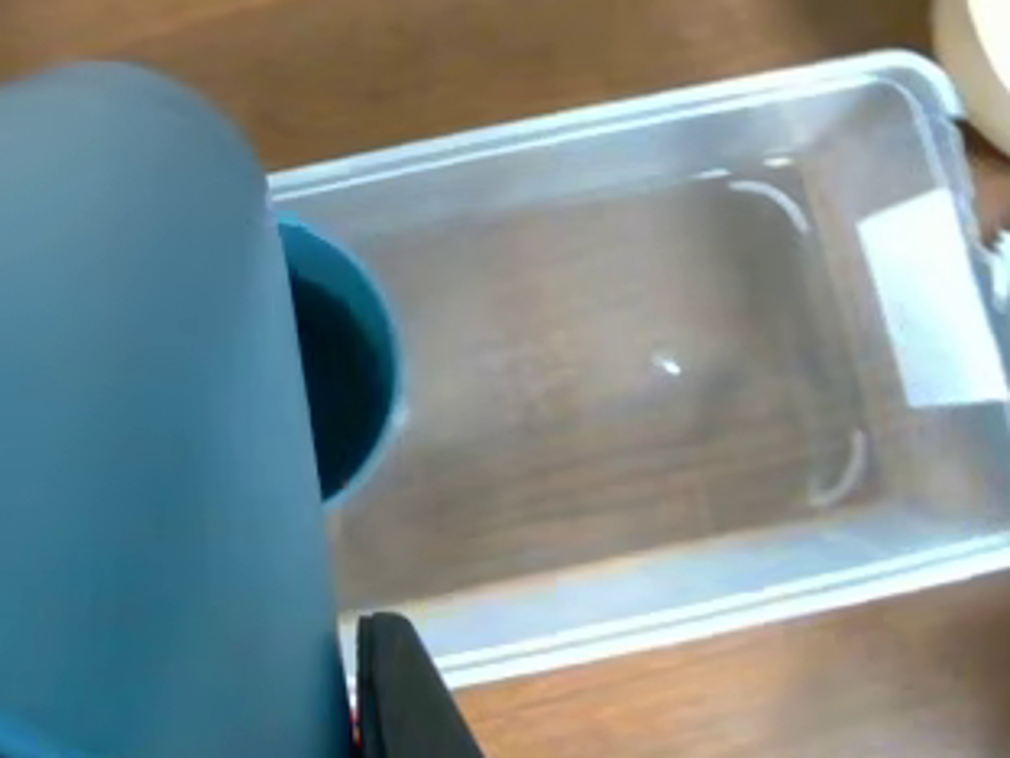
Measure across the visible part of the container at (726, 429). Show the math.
Physical size ≈ 18.8 cm
Edge pixels: (613, 105), (724, 631)
Size in pixels = sqrt((724 - 613)^2 + (631 - 105)^2) = 538 px
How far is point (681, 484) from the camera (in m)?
0.459
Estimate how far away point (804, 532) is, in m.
0.452
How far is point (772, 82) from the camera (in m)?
0.383
